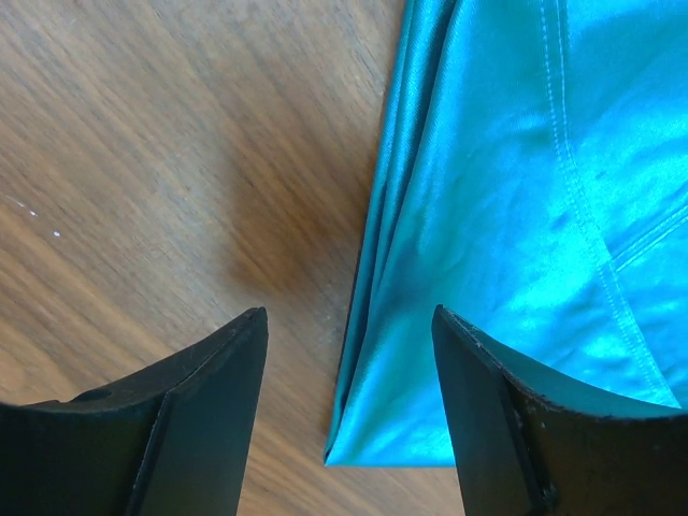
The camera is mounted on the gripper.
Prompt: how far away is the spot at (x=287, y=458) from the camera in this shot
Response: about 21.1 cm

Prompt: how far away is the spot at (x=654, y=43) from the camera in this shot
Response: about 14.3 cm

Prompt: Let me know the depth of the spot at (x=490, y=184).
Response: about 16.0 cm

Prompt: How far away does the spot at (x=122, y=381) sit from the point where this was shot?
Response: about 8.5 cm

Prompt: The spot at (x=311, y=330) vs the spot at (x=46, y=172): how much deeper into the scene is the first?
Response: about 3.8 cm

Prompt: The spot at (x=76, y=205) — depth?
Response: about 15.1 cm

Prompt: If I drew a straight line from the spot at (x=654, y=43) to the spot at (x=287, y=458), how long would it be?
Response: about 23.0 cm

